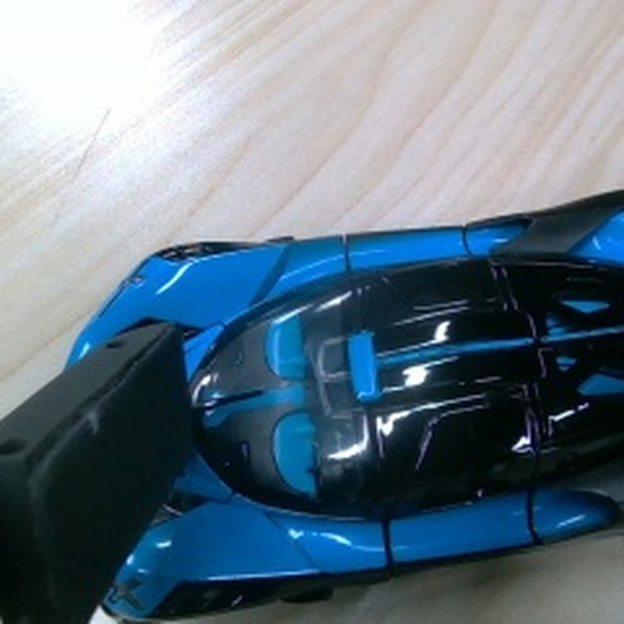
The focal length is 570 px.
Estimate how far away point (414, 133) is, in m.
0.16
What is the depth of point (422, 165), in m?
0.15
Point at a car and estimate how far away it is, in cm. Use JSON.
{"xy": [443, 370], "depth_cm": 9.2}
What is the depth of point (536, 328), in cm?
9.6
